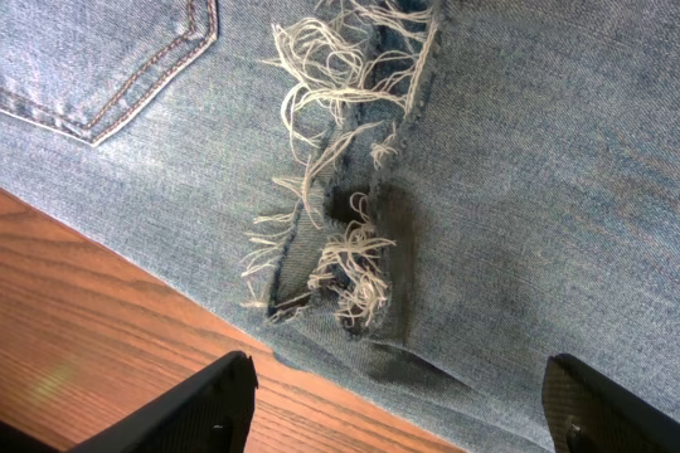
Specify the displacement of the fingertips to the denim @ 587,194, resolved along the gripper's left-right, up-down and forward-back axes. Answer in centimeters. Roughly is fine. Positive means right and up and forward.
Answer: [7, 2, 7]
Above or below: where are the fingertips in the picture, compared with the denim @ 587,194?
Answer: below
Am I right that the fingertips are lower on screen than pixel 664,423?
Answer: no
